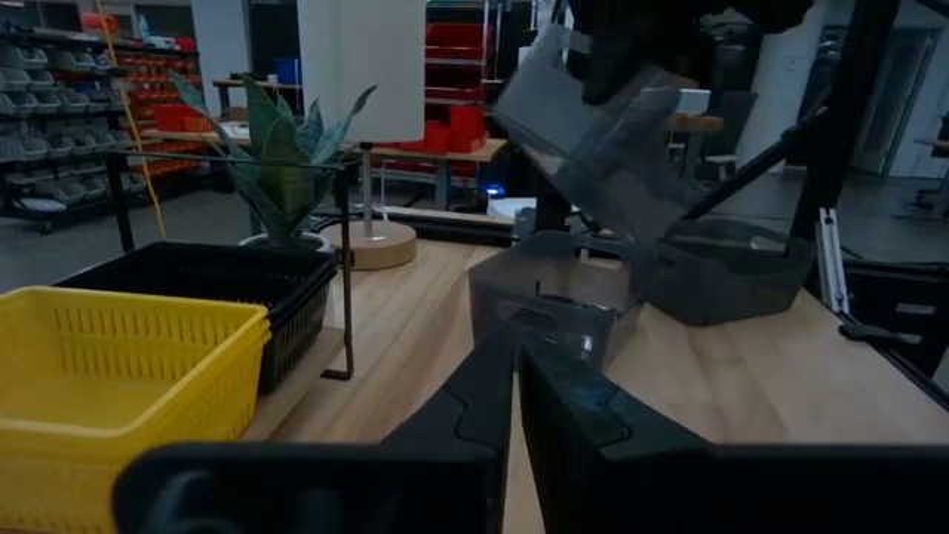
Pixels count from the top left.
Question: Based on this wrist cam shot, is the black basket @ (275, 279) left of where the TCP is now? Reply YES or NO.
Answer: YES

Question: What is the distance between the camera and the yellow basket @ (129, 368)? A rough figure will do. Write numbers in words.
Answer: Twenty-nine centimetres

Question: Lateral offset, tool tip to the yellow basket @ (129, 368)? A rough figure will do. Write numbers in words.
Answer: Left by twenty-two centimetres

Question: Along the approach vector, what's the offset from the TCP to the black basket @ (275, 279)? A rough figure will do. Write numbers in words.
Answer: Twenty-six centimetres

